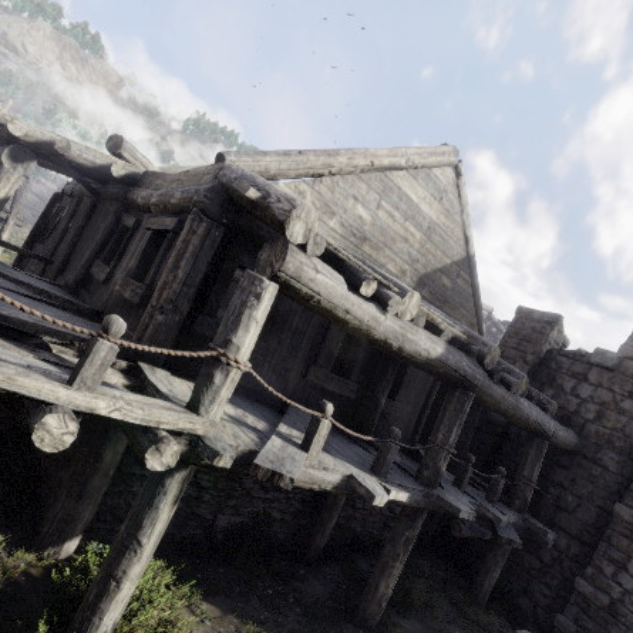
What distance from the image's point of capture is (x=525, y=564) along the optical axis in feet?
37.4

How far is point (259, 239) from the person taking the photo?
732 cm

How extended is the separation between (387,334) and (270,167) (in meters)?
3.30

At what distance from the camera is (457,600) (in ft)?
32.2

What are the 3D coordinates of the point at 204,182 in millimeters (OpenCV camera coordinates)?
(-1710, -1995, 7152)

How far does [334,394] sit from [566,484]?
24.1ft

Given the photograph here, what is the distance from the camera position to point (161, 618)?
17.4 ft

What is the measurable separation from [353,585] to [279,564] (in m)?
1.83

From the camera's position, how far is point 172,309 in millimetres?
6318

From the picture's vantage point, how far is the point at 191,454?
14.9 ft

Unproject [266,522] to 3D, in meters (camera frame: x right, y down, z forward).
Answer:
(-0.95, 3.97, 8.34)

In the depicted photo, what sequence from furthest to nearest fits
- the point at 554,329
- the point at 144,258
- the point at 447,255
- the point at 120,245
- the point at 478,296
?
the point at 554,329 > the point at 478,296 > the point at 447,255 > the point at 120,245 > the point at 144,258

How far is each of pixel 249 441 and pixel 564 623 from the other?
991 cm

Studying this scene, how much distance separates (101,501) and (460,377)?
19.2ft

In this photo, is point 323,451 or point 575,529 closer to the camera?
point 323,451

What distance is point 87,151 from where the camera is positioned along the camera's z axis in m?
9.82

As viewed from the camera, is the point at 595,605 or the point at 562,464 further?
the point at 562,464

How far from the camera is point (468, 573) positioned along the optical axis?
1219 cm

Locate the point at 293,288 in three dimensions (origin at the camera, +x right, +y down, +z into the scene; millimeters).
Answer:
(-262, -304, 5275)

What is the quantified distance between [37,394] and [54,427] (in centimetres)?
32

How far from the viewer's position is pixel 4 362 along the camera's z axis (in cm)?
413

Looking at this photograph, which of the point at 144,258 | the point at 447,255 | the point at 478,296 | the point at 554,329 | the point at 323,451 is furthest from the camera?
the point at 554,329
